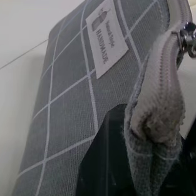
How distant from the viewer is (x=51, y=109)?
0.151 m

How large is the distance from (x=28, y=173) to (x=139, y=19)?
0.101 m

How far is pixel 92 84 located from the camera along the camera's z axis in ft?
0.432

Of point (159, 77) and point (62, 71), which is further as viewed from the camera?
point (62, 71)

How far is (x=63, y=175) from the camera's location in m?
0.108

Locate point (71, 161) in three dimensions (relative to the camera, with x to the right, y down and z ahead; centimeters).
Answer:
(-1.1, 2.8, 11.0)

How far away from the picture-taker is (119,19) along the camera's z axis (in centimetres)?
14.2

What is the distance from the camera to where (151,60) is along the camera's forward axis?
0.220 ft

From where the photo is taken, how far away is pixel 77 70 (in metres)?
0.153

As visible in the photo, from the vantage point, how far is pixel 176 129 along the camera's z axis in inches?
2.26

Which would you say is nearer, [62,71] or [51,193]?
[51,193]

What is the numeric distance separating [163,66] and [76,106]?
7.5 centimetres

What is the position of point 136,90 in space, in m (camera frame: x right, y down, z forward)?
(0.010, -0.002, 0.067)

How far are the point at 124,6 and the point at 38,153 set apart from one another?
9.7 centimetres

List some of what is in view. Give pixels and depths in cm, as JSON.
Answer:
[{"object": "grid pouch", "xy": [97, 71], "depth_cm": 13.5}]

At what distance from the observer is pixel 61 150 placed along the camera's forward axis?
0.394ft

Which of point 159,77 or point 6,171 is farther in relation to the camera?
point 6,171
